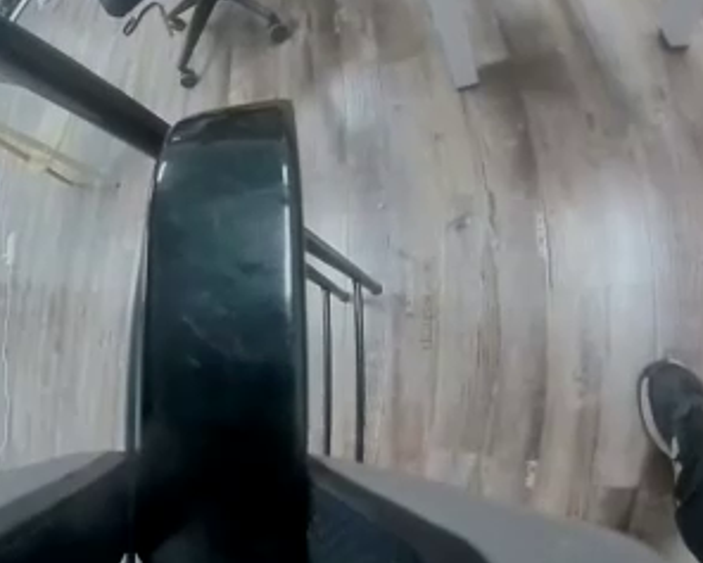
Prompt: What's the distance from my viewpoint to the spot at pixel 67,431, in millimeters? Roughly is fine. Answer in JSON.
Response: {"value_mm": 1084}

Prompt: What's the distance from my viewpoint to the spot at pixel 41,193, in millimeters? Roughly is fine. Answer in JSON.
Response: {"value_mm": 1494}

Prompt: What's the distance from my viewpoint to the spot at pixel 347,58, in millimeters? Roughly is fine. Answer in JSON.
Response: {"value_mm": 886}

Prompt: What's the distance from my viewpoint to the spot at pixel 110,260, in millimeters? Roughly is fine. Answer in JSON.
Response: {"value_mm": 1130}

Prompt: What's the distance from my viewpoint to the spot at pixel 79,276, in millimeters? Roughly is fine. Answer in JSON.
Response: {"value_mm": 1201}

